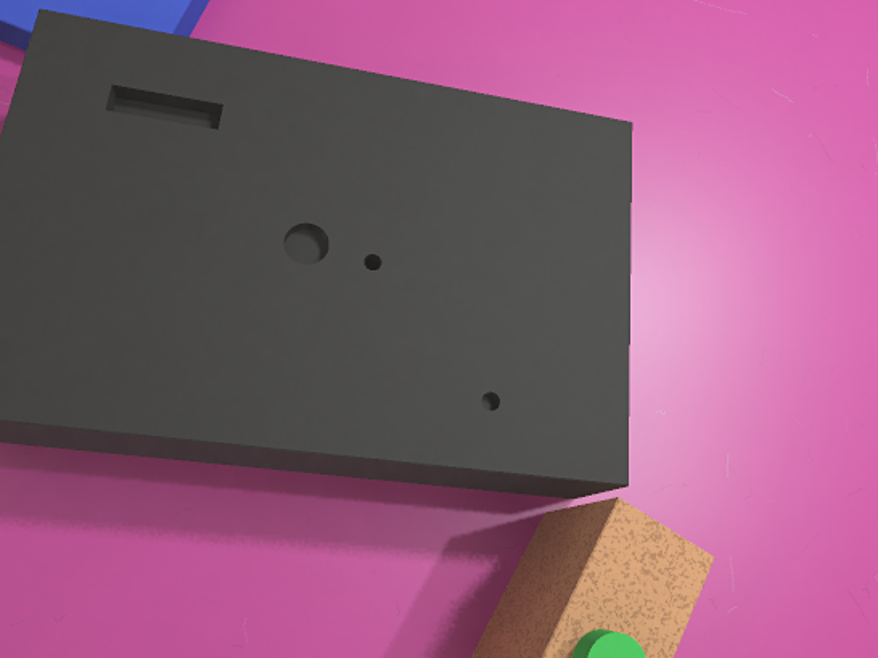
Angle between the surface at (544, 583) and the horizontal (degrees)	90
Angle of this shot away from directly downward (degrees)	19
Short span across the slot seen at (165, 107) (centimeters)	1
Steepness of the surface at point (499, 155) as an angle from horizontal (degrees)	0
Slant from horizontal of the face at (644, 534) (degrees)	0
